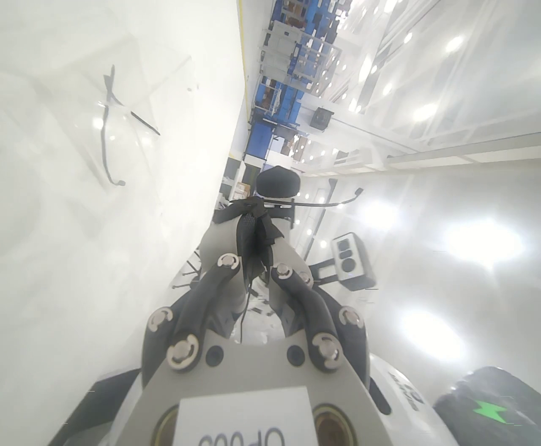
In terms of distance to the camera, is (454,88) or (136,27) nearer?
(136,27)

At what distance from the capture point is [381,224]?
5.191m

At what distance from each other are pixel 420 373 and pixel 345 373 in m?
5.703

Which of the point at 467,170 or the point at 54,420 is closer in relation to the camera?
the point at 54,420

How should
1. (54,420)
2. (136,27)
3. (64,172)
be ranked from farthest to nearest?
(54,420)
(136,27)
(64,172)

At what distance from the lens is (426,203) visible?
4.052 meters

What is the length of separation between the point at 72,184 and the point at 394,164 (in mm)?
6109

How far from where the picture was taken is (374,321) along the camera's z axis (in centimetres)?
472.0

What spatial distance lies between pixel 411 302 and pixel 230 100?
5.357m

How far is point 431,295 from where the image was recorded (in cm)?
373.0

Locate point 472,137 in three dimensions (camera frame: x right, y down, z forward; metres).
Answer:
(3.670, -1.449, 3.261)

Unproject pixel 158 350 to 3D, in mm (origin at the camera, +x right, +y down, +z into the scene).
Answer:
(-37, 47, 69)

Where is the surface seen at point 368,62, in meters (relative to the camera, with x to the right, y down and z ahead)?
(2.826, -4.152, 4.927)

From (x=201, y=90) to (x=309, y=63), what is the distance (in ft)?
17.979

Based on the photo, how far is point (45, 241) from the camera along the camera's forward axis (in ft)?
0.417

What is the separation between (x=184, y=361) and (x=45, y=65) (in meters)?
0.162

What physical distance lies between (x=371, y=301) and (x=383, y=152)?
4061 mm

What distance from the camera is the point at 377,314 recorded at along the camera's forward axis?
4728 millimetres

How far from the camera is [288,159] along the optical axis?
6447 millimetres

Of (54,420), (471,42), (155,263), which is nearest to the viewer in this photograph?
(54,420)

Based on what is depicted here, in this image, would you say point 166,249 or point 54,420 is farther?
point 166,249

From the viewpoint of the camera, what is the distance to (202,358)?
0.208 feet

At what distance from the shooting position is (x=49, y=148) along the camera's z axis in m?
0.114
